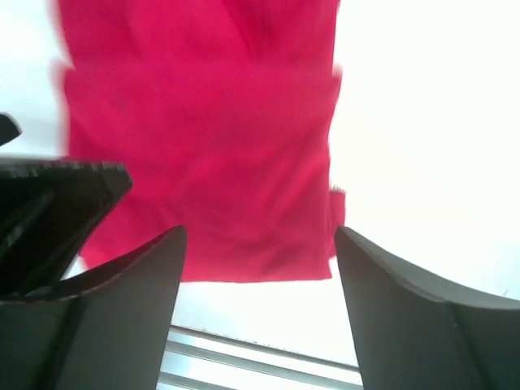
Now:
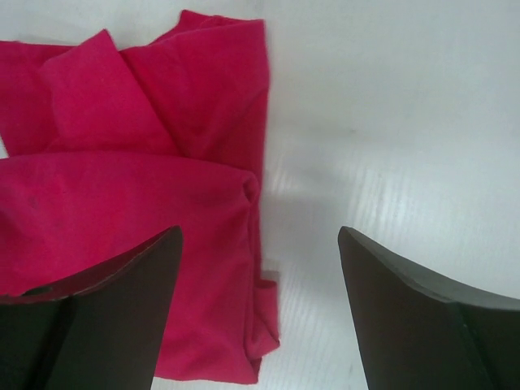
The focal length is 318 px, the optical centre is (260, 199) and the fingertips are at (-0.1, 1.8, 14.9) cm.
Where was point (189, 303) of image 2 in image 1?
[268, 206]
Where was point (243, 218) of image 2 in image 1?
[321, 124]
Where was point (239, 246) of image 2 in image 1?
[317, 149]
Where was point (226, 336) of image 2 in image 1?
[304, 234]
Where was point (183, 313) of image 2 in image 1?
[262, 216]
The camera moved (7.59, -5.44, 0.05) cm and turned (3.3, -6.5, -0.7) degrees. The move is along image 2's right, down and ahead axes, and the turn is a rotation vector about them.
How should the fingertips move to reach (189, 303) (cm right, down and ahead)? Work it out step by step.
In image 1: (268, 206)
Lens distortion: small
Without the rotation = (268, 206) rotated by (-3.3, 6.5, 0.7) degrees = (304, 225)
Parallax in x = 304 - 189 = 115 px
Pixels from centre = 304 - 260 = 44 px
Depth = (focal length · move right - pixels from centre · move ahead) / parallax = (318 · 7.59 - 44 · 0.05) / 115 = (2413.62 - 2.2) / 115 = 2411.42 / 115 = 21.0 cm
Right of the camera = (x - centre x) · depth / focal length = (189 - 260) · 21.0 / 318 = -4.7 cm
Down from the camera = (y - centre y) · depth / focal length = (303 - 199) · 21.0 / 318 = 6.9 cm
Offset = (right, down, depth) - fingertips = (-4.7, 6.9, 21.0) - (-0.1, 1.8, 14.9) = (-4.6, 5.1, 6.1) cm
Between the fingers? no
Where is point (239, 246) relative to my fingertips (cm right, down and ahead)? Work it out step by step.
In image 1: (317, 149)
Lens distortion: small
Without the rotation = (317, 149) rotated by (-3.3, 6.5, 0.7) degrees = (355, 167)
Parallax in x = 355 - 239 = 116 px
Pixels from centre = 355 - 260 = 95 px
Depth = (focal length · move right - pixels from centre · move ahead) / parallax = (318 · 7.59 - 95 · 0.05) / 116 = (2413.62 - 4.75) / 116 = 2408.87 / 116 = 20.8 cm
Right of the camera = (x - centre x) · depth / focal length = (239 - 260) · 20.8 / 318 = -1.4 cm
Down from the camera = (y - centre y) · depth / focal length = (246 - 199) · 20.8 / 318 = 3.1 cm
Offset = (right, down, depth) - fingertips = (-1.4, 3.1, 20.8) - (-0.1, 1.8, 14.9) = (-1.3, 1.3, 5.9) cm
Between the fingers? no
